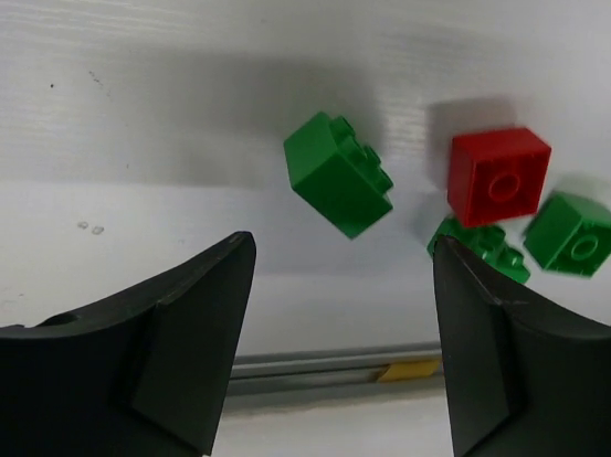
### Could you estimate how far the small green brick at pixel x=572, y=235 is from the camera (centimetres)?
18.9

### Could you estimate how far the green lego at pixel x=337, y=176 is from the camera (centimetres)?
13.5

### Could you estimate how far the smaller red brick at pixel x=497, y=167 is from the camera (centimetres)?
16.2

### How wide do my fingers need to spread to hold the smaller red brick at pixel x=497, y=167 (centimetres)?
3.7

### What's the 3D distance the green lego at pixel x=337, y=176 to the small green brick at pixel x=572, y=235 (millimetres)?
117

